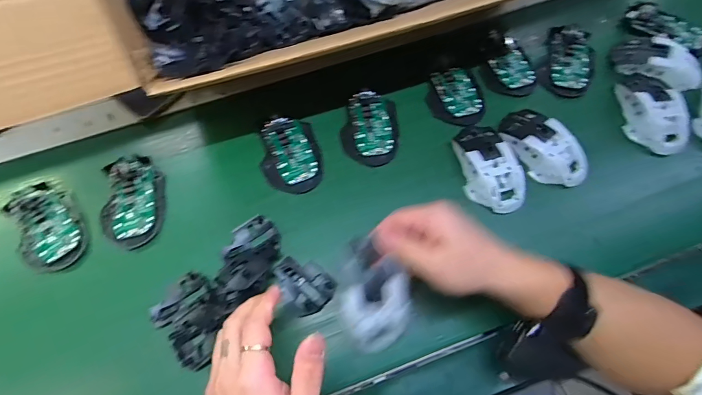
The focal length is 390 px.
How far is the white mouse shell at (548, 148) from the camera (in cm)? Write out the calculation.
Opposite edges: (519, 110), (573, 187)
Physical size: about 11.6 cm
Size in pixels = sqrt((573 - 519)^2 + (187 - 110)^2) = 94 px
Depth = focal length * physical size / size in pixels = 390 * 11.6 / 94 = 48.1 cm
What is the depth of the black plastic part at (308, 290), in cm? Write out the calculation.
Opposite edges: (277, 262), (323, 308)
Physical size: about 7.1 cm
Size in pixels = sqrt((323 - 277)^2 + (308 - 262)^2) = 65 px
Depth = focal length * physical size / size in pixels = 390 * 7.1 / 65 = 42.6 cm
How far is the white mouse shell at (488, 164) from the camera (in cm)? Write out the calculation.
Opposite edges: (488, 126), (488, 208)
Physical size: about 9.9 cm
Size in pixels = 208 - 126 = 82 px
Depth = focal length * physical size / size in pixels = 390 * 9.9 / 82 = 47.1 cm
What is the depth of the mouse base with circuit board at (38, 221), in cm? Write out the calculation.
Opposite edges: (27, 184), (69, 267)
Physical size: about 10.9 cm
Size in pixels = sqrt((69 - 27)^2 + (267 - 184)^2) = 93 px
Depth = focal length * physical size / size in pixels = 390 * 10.9 / 93 = 45.7 cm
